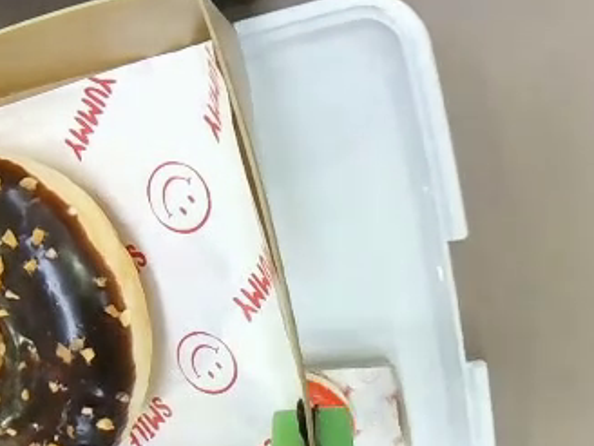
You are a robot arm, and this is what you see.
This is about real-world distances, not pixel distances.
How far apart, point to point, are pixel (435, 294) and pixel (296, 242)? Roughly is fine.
Taking depth into account, pixel (435, 294) and pixel (296, 242) are 4 in apart.
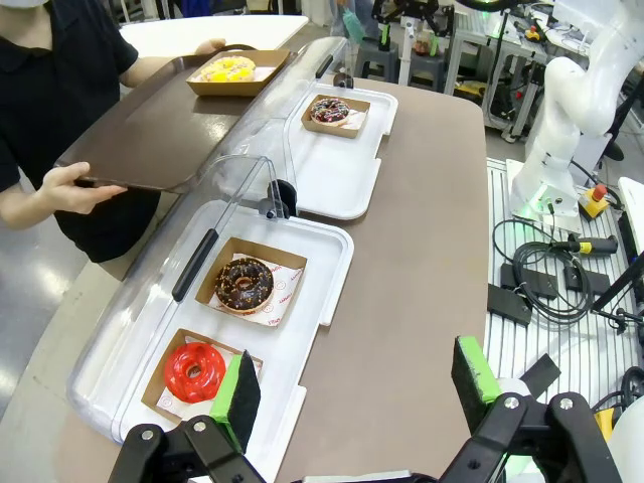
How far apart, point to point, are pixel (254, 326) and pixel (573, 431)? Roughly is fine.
Taking depth into account, pixel (254, 326) and pixel (573, 431) are 20 in apart.
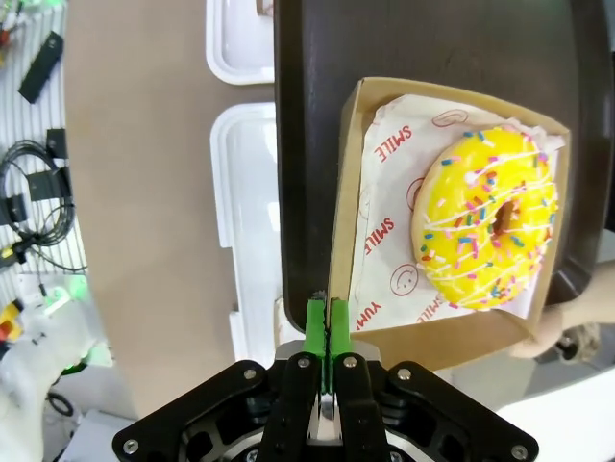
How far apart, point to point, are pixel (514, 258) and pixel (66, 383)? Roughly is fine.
Taking depth into account, pixel (514, 258) and pixel (66, 383) are 90 in apart.
